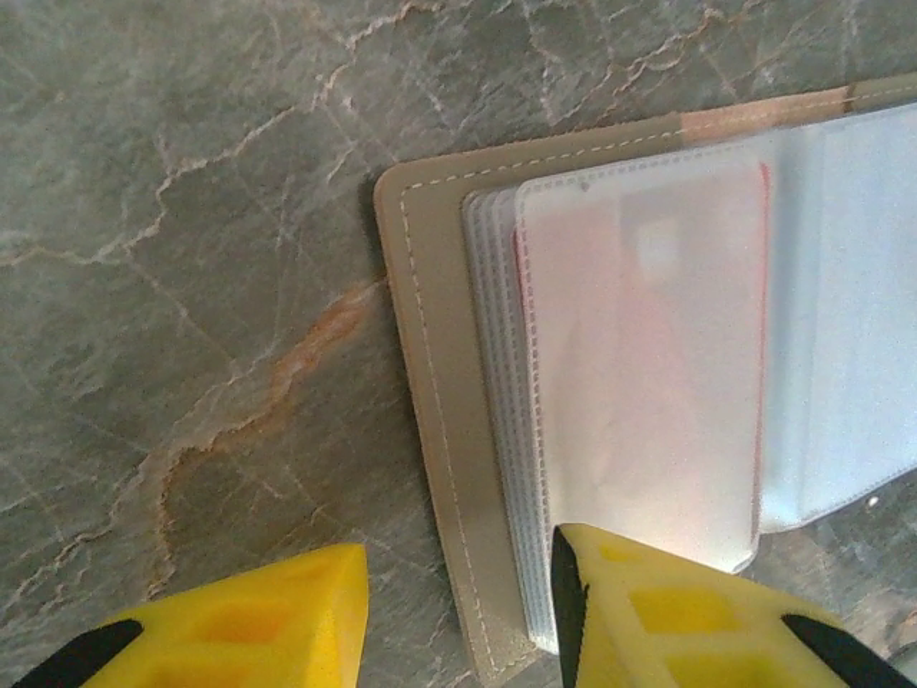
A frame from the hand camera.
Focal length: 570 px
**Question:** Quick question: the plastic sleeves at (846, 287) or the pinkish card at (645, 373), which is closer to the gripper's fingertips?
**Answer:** pinkish card

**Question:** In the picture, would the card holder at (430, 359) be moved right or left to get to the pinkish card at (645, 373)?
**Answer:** right

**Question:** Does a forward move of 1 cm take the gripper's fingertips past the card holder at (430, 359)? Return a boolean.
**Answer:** false

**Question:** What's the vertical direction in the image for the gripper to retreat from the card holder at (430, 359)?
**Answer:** down

